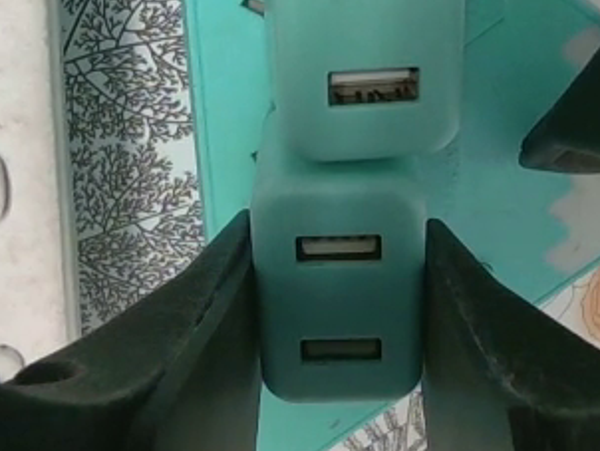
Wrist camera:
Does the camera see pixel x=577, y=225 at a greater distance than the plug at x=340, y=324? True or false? True.
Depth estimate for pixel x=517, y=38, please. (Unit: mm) In this image, the depth of pixel x=517, y=38 is roughly 148 millimeters.
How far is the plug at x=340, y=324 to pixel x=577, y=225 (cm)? Going straight from the plug at x=340, y=324 to pixel x=577, y=225 covers 7 centimeters.
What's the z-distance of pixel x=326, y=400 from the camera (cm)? The camera is separated from pixel x=326, y=400 by 13 centimeters.
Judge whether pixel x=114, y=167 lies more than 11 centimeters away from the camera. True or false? True.
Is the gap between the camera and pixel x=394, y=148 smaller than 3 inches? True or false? False.
